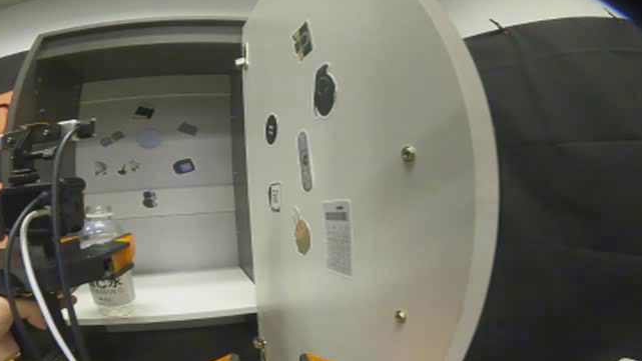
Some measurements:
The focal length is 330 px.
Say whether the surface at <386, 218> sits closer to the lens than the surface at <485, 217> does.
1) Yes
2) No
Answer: 2)
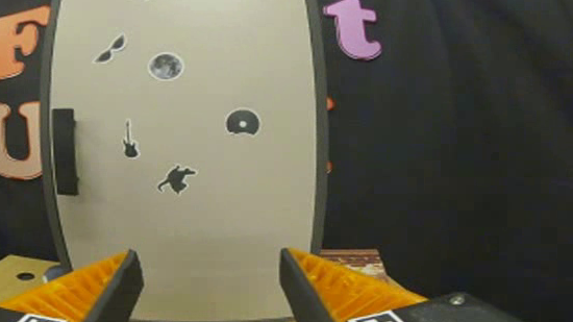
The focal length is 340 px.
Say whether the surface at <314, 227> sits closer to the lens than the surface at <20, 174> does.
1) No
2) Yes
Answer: 2)
